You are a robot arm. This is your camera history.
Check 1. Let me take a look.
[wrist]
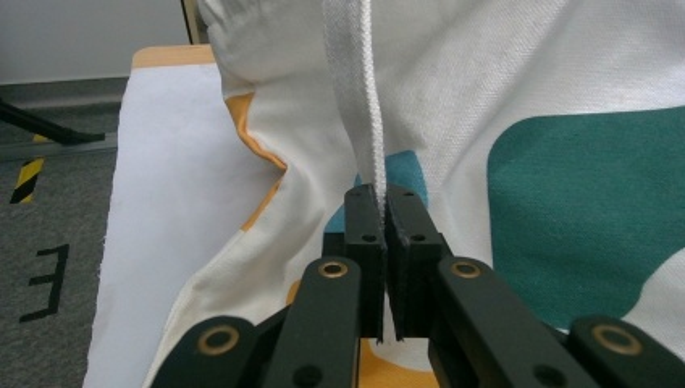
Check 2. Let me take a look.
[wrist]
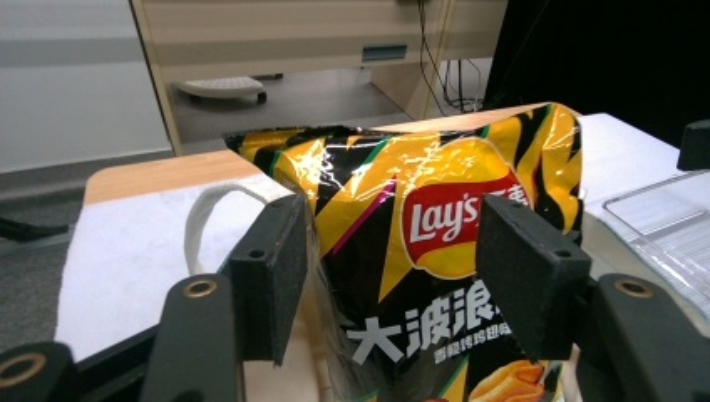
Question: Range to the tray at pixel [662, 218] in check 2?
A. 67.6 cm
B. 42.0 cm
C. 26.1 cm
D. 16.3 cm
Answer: B

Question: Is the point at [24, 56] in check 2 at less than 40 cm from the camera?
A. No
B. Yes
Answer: A

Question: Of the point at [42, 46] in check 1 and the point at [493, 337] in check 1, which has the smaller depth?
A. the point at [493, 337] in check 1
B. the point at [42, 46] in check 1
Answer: A

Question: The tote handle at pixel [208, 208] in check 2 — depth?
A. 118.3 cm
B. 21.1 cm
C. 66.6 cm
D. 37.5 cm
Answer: B

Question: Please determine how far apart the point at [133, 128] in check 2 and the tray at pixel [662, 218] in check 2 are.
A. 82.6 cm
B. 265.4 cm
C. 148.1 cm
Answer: C

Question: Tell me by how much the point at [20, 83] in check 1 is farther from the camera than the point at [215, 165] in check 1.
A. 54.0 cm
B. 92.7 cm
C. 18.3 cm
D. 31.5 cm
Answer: B

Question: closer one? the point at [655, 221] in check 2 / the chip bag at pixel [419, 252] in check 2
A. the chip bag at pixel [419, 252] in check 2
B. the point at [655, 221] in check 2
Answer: A

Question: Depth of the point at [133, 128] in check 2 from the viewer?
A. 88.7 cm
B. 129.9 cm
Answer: B

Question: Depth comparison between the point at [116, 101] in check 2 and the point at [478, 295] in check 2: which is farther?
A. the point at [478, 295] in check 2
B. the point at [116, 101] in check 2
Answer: B

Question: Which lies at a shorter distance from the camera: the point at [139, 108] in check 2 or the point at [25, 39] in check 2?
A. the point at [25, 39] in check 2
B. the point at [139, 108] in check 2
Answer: A

